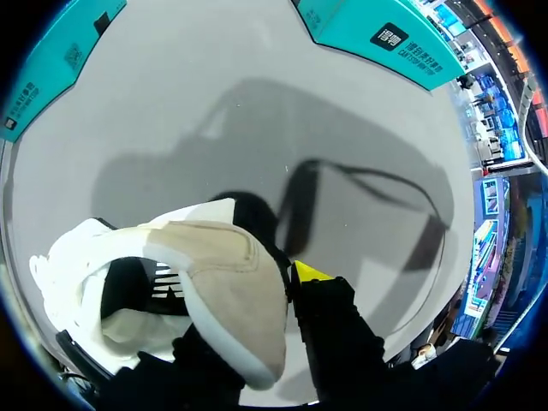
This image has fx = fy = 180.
1. Camera distance of the surface at (421, 148)?
24.3 cm
2. I'd like to know the distance between the surface at (421, 148) and the surface at (393, 193).
13.5 cm
3. I want the one farther from the camera, the surface at (393, 193) or the surface at (193, 80).
the surface at (393, 193)
4. Estimate the distance between the camera and the surface at (294, 106).
18.2 cm
5. Check whether the distance from the camera to the surface at (253, 191) exceeds 9.1 cm. True or false?
true
